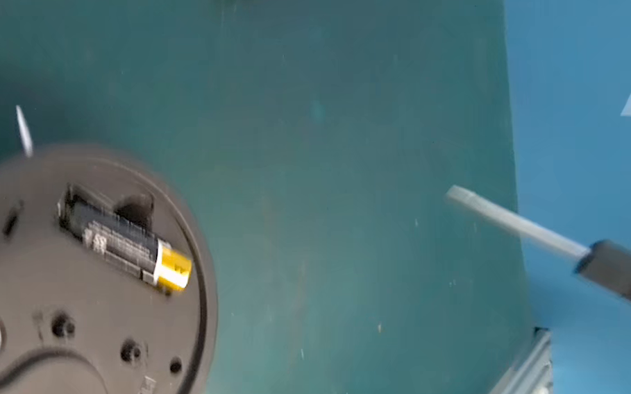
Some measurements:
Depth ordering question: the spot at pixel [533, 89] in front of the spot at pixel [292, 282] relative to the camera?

No.

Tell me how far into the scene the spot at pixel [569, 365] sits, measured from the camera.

The depth is 69.2 cm.

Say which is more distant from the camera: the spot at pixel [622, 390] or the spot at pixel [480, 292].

Looks like the spot at pixel [622, 390].

